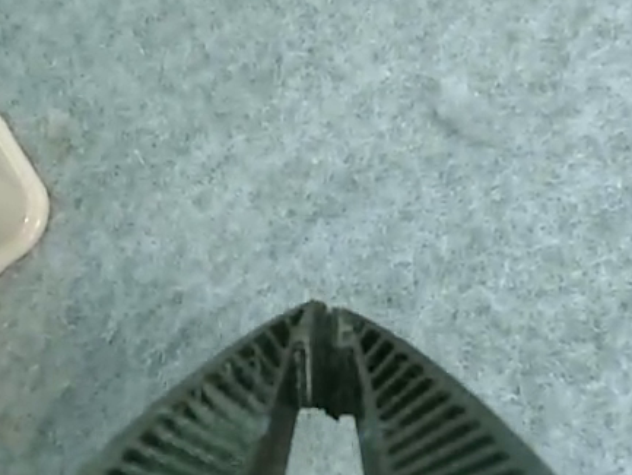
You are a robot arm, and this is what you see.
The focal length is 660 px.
### What is the depth value of pixel (54, 46)?
0.271 m

### Estimate the camera's range to pixel (78, 314).
0.235 m

### How far into the scene is pixel (206, 132), counting from the camera?
0.240 m

